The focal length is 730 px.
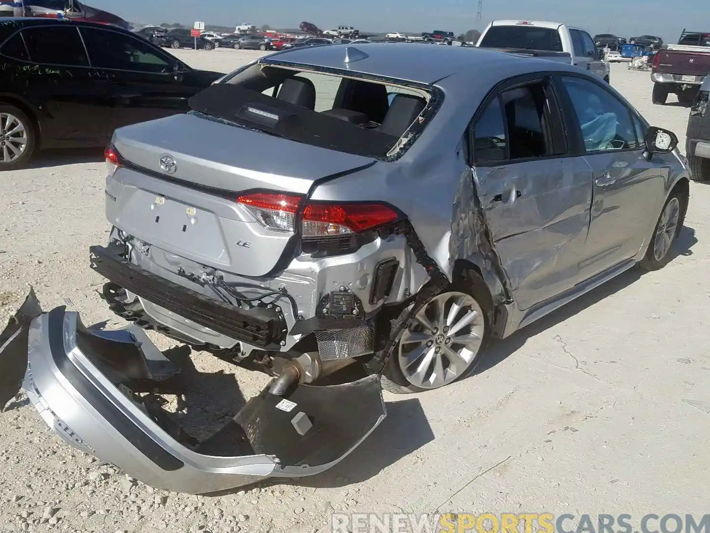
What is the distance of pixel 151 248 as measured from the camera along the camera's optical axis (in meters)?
3.46

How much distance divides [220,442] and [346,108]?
7.31 ft

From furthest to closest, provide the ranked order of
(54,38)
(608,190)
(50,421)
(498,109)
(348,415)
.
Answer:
(54,38) > (608,190) > (498,109) > (348,415) > (50,421)

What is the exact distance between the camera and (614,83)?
2579 centimetres

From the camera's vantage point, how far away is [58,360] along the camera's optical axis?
2664 mm

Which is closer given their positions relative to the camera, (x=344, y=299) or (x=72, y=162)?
(x=344, y=299)

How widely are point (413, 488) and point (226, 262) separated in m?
1.25

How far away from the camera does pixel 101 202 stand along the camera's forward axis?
704 cm

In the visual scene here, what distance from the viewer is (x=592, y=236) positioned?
4.72m

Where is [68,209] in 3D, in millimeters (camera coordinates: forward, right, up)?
(6763, -2669, 534)

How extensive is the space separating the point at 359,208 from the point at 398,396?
1228mm

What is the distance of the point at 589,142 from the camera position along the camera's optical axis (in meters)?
4.61

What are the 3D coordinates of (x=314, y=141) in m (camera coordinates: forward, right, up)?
(3.38, -0.19, 0.58)

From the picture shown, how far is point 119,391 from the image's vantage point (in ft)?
8.85

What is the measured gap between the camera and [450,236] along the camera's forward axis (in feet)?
11.4

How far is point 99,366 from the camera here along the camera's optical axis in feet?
10.7

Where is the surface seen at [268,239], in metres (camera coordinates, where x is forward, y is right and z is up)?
(3.01, -0.36, 0.11)

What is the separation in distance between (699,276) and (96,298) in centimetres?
468

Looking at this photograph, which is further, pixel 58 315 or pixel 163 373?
pixel 163 373

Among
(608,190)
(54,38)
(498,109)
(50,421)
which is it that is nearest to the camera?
(50,421)

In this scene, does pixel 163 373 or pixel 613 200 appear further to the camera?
pixel 613 200

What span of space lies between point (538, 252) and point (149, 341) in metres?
2.22

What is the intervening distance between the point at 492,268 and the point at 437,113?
885mm
